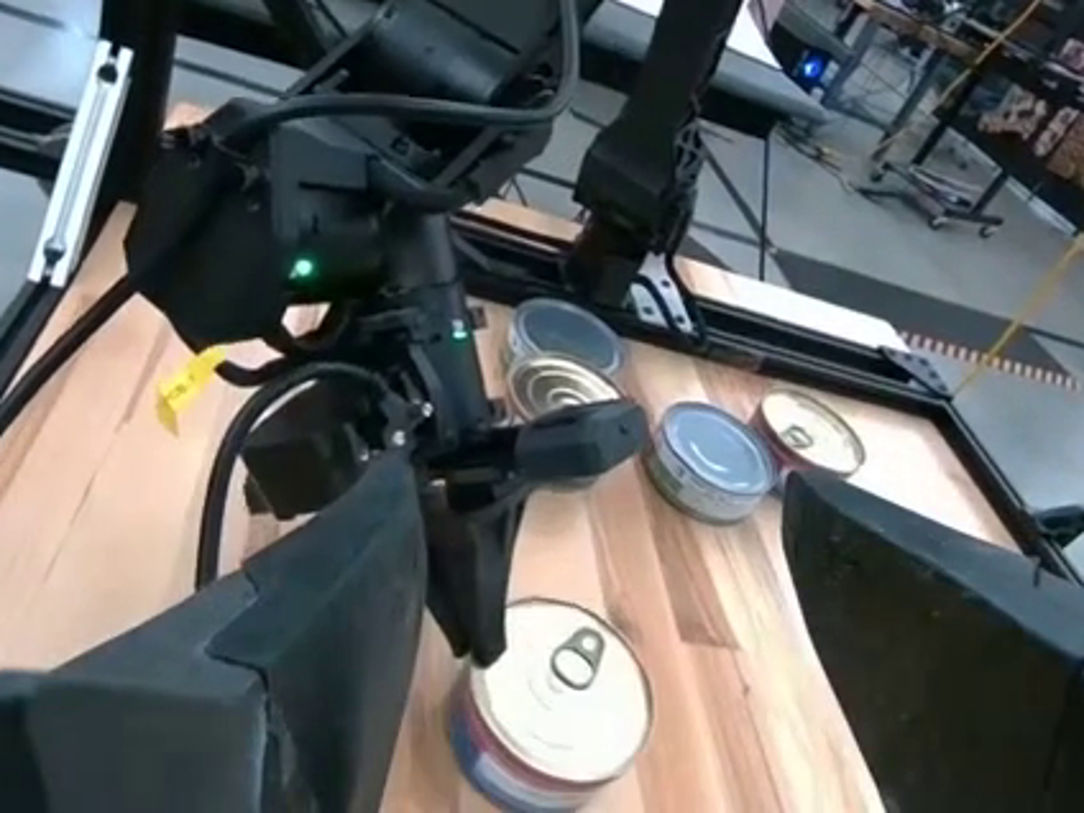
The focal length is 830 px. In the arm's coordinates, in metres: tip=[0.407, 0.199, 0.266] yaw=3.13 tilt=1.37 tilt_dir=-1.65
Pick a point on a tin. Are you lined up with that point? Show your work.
Tin: pixel (545, 712)
Going straight down, the gripper lands: below the image
Error right in the image ≈ 0.074 m
Error up in the image ≈ 0.135 m
Image right, in the arm's axes = (cos(yaw), sin(yaw)) = (cos(3.13), sin(3.13)) = (-1.000, 0.012)
Image up, in the arm's axes = (-sin(yaw), cos(yaw)) = (-0.012, -1.000)
Move = error right × image right + error up × image up = 0.074 × (-1.000, 0.012) + 0.135 × (-0.012, -1.000) = (-0.076, -0.134) m
New position = tip + move = (0.407, 0.199) + (-0.076, -0.134) = (0.331, 0.065) m
Length of the move = √((-0.076)² + (-0.134)²) = 0.154 m
Lined up (within 0.02 m)? 0.154 ≥ 0.02, so no
